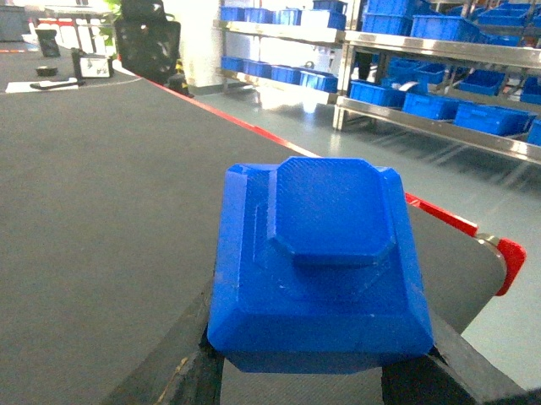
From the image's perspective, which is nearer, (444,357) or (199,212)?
(444,357)

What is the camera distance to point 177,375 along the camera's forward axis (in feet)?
0.201

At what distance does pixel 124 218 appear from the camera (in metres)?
0.505

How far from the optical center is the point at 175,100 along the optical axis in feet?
3.590

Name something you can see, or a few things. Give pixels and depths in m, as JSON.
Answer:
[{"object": "conveyor belt", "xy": [102, 212], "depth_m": 0.517}]

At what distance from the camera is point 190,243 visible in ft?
1.504

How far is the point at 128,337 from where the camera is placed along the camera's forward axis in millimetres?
325

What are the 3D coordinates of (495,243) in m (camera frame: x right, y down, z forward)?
(0.328, 0.049, 0.508)

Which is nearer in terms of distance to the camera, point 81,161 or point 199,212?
point 199,212

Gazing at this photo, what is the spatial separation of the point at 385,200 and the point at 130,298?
14.21 inches

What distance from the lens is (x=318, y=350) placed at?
67 millimetres

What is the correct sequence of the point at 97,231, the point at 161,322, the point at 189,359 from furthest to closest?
1. the point at 97,231
2. the point at 161,322
3. the point at 189,359

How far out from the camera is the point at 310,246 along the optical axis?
2.49 inches

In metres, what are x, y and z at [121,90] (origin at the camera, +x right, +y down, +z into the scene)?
(-0.543, -0.421, 1.189)

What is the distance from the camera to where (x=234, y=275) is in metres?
0.066

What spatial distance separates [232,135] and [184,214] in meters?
0.383

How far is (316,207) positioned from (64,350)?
13.34 inches

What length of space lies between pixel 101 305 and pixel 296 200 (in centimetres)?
35.9
